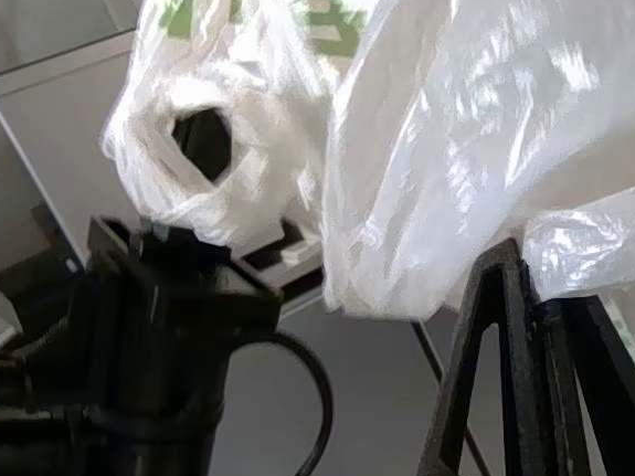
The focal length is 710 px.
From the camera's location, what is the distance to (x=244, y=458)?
889 mm

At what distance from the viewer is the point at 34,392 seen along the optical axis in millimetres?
314

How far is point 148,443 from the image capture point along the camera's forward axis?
324 millimetres

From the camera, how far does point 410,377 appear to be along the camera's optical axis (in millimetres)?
963

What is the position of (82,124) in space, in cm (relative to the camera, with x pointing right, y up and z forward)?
(-27.8, 13.8, 96.9)

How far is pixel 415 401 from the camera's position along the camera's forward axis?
960 mm

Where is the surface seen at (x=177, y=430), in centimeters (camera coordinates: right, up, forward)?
(-5.9, -8.3, 32.6)

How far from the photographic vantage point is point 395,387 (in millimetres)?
955

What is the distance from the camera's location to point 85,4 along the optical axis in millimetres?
1315

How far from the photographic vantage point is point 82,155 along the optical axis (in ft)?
3.15

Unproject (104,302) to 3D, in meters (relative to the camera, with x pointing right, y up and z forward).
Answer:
(-0.086, -0.027, 0.321)

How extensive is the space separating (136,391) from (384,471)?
0.69 m

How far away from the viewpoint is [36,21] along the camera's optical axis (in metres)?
1.29
